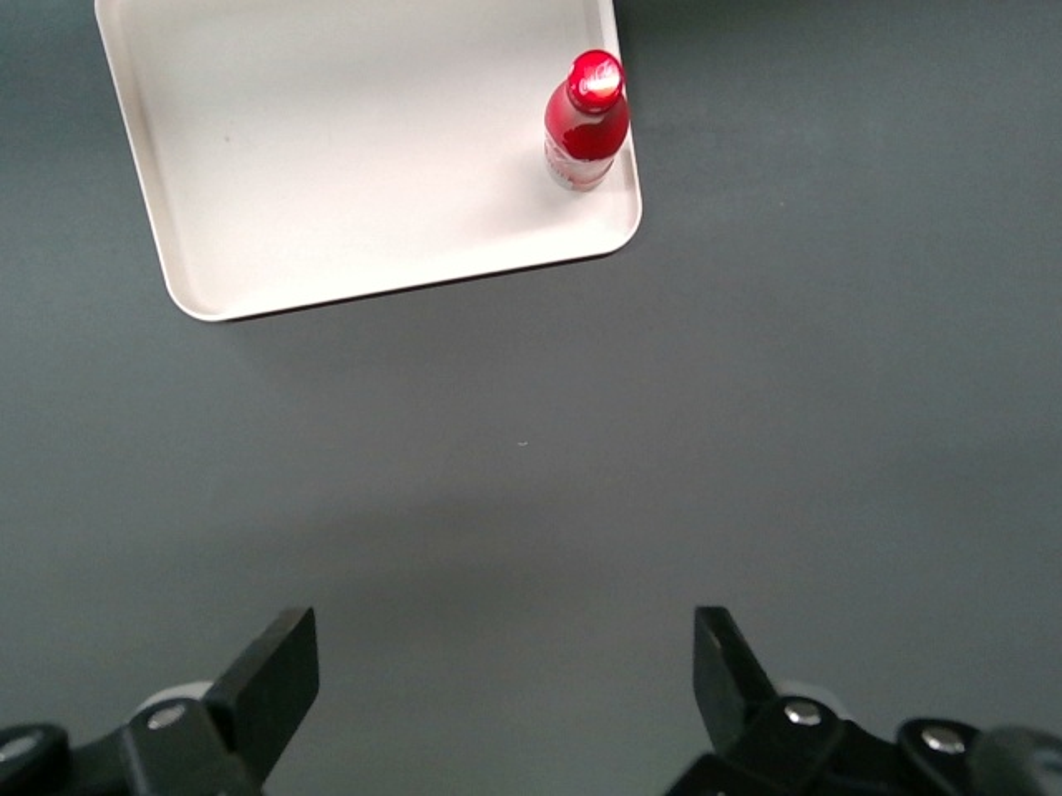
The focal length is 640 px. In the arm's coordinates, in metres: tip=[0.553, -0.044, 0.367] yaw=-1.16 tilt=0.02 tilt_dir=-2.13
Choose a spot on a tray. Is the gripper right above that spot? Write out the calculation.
Tray: at (334, 150)
Spot straight below the gripper: (525, 399)
Offset right in the picture ≈ -0.144 m
Offset up in the picture ≈ 0.199 m
Picture right, in the arm's axes = (cos(yaw), sin(yaw)) = (cos(-1.16), sin(-1.16)) = (0.399, -0.917)
Picture up, in the arm's axes = (-sin(yaw), cos(yaw)) = (0.917, 0.399)
Move = offset right × picture right + offset up × picture up = -0.144 × (0.399, -0.917) + 0.199 × (0.917, 0.399) = (0.125, 0.211) m
Target = tip + move = (0.553, -0.044) + (0.125, 0.211) = (0.678, 0.167) m
Length of the move = √(0.125² + 0.211²) = 0.245 m
Lined up (within 0.02 m)? 0.245 ≥ 0.02, so no
